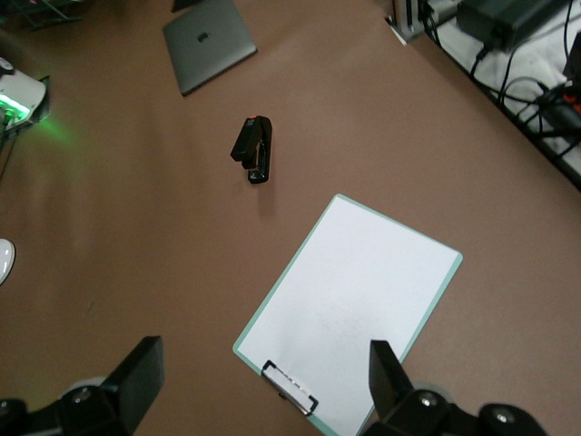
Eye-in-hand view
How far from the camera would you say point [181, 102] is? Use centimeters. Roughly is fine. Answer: 85 cm.
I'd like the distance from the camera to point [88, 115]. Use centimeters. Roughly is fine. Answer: 96 cm.
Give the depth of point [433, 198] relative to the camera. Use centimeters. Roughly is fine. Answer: 54 cm.
